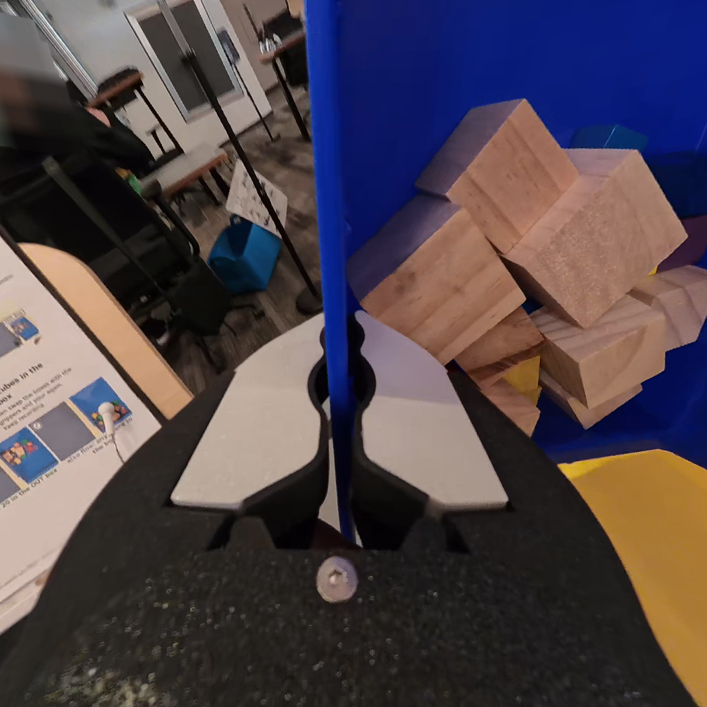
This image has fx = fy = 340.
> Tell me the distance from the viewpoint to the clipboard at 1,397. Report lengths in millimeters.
249 mm
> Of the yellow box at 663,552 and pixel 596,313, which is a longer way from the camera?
the yellow box at 663,552
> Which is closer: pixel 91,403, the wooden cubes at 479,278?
the wooden cubes at 479,278
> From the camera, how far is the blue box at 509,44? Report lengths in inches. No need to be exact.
5 in
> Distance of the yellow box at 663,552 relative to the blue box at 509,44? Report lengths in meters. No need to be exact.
0.32 m
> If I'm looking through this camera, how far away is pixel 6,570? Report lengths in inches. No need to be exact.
10 in
